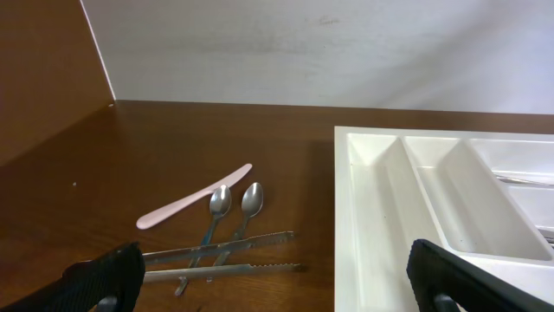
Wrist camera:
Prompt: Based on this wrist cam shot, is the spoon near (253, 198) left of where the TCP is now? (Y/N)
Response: Y

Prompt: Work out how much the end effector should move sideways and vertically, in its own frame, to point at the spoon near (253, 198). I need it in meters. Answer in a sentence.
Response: The alignment correction needed for the spoon near (253, 198) in the end effector's frame is 0.031m left and 0.129m down.

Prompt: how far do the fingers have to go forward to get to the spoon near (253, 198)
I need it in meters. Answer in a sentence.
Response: The axial distance from the jaws to the spoon near (253, 198) is 0.222m.

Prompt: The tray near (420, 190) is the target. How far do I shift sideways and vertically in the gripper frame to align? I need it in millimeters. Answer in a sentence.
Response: To line the gripper up with the tray near (420, 190) in its own frame, it should move 155mm right and 94mm down.

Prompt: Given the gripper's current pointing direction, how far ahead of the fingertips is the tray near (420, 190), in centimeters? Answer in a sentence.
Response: The forward distance from the fingertips along the tool axis to the tray near (420, 190) is 18.7cm.

